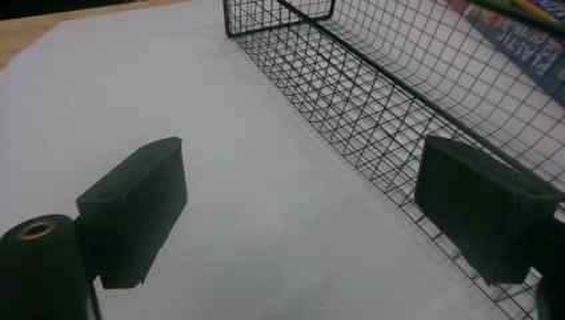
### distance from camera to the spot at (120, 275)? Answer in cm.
about 6.8 centimeters

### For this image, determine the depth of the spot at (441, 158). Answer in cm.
about 8.4 centimeters

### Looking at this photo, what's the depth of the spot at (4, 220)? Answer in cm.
about 16.4 centimeters

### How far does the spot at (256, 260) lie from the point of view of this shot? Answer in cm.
about 15.9 centimeters

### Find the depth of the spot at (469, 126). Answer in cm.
about 25.4 centimeters

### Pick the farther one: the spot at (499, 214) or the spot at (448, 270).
the spot at (448, 270)

